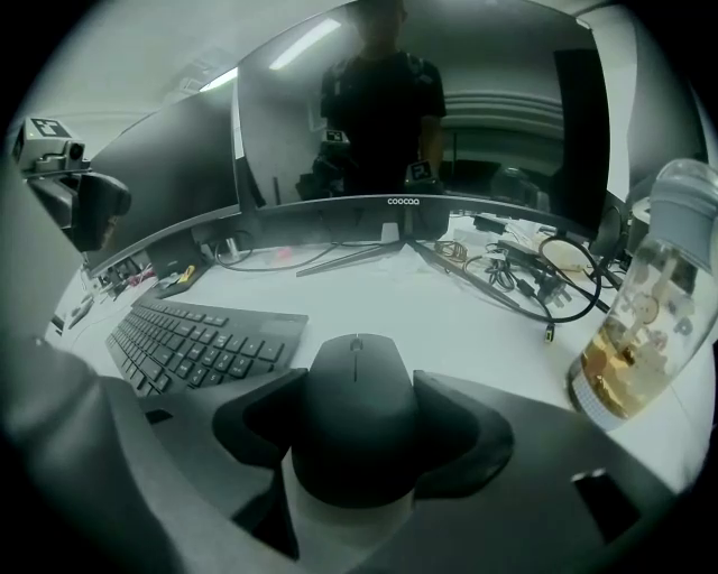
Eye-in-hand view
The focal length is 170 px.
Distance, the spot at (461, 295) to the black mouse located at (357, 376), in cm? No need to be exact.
17 cm

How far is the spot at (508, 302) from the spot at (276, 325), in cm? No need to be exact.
26 cm

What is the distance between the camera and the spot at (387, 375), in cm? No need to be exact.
10 cm

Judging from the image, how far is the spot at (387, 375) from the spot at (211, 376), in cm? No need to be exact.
13 cm

